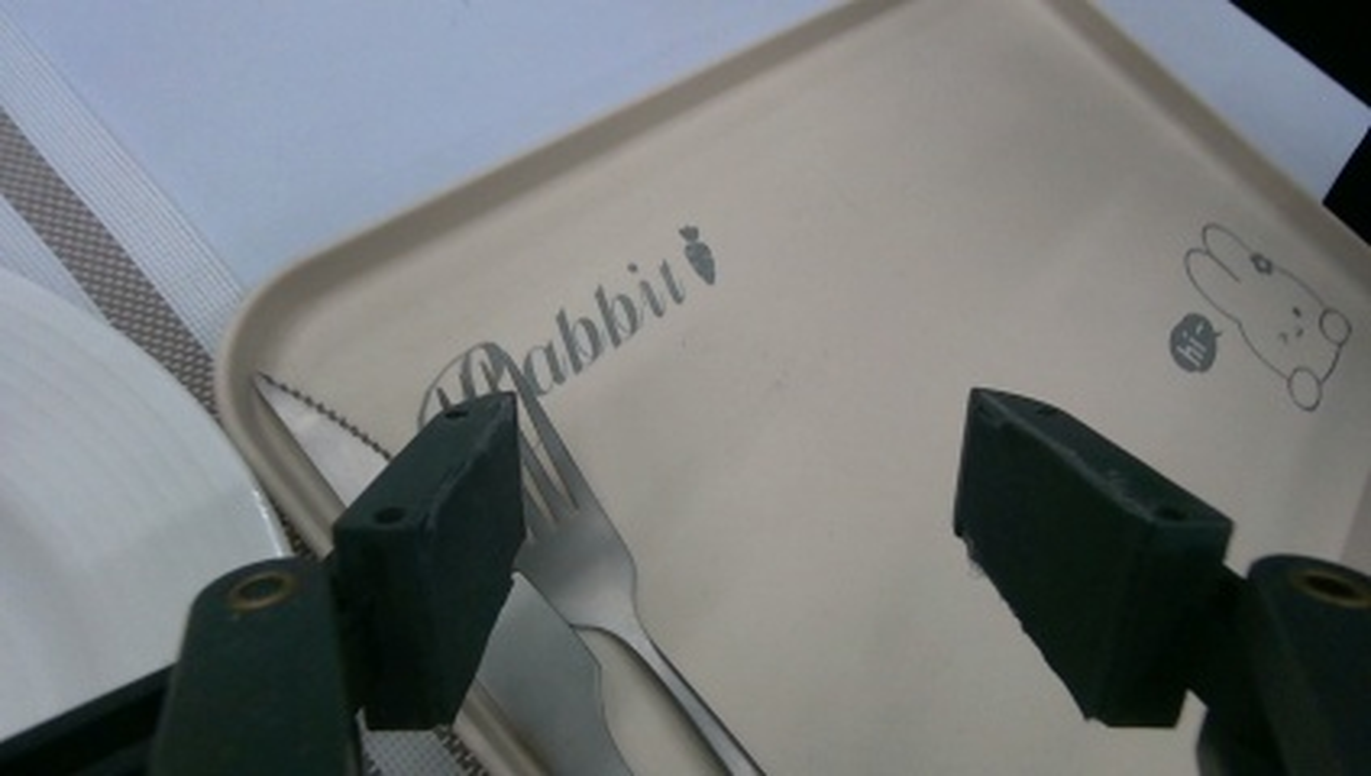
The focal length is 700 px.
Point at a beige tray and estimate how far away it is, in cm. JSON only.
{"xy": [906, 244], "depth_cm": 23.6}
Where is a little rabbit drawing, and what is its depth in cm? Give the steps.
Position in the image: (1278, 315)
Opposite edges: (1203, 242), (1331, 370)
Apparent size = √((1331 − 1203)² + (370 − 242)²) = 181 px
Physical size ≈ 6.9 cm
Depth = focal length × physical size / apparent size = 700 × 6.9 / 181 = 26.7 cm
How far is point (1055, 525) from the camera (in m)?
0.082
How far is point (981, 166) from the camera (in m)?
0.266
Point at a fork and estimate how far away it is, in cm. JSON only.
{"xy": [590, 557], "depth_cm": 16.3}
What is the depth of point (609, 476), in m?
0.172
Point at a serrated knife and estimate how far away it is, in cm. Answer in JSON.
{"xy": [331, 438], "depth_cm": 15.6}
